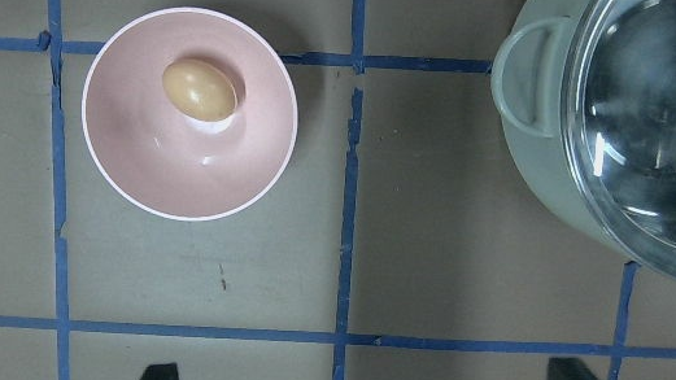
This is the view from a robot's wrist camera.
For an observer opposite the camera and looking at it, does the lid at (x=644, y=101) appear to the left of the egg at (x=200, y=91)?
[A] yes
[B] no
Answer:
A
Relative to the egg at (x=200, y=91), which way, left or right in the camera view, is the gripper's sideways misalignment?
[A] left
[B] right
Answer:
B
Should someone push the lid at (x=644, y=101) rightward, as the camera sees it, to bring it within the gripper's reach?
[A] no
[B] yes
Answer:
A
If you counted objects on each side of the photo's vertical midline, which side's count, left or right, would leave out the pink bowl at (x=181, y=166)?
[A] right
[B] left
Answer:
A
